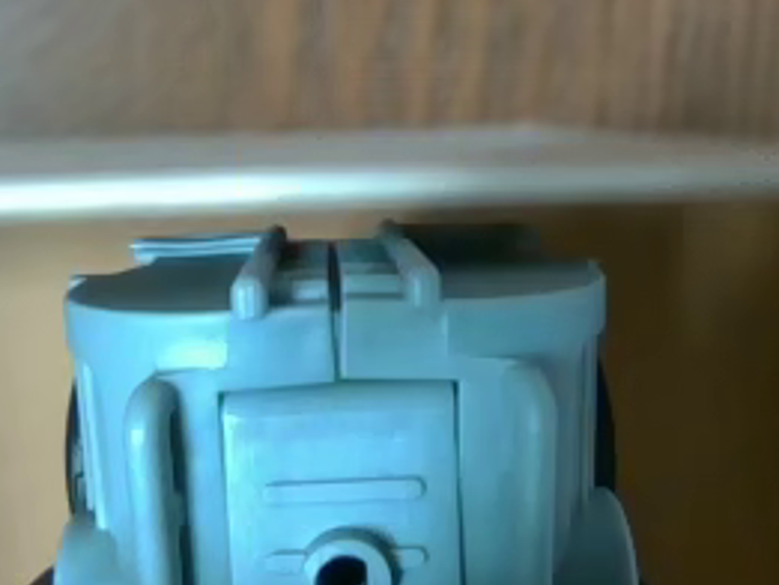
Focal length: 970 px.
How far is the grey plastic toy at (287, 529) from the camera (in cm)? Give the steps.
Actual span ≈ 4.5 cm
Opposite edges: (67, 529), (625, 529)
Apparent span = 625 − 67 = 558 px
Distance = focal length × actual span / apparent span = 970 × 4.5 / 558 = 7.8 cm
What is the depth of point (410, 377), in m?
0.07
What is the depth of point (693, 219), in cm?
20.7
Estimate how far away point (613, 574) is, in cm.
7.5
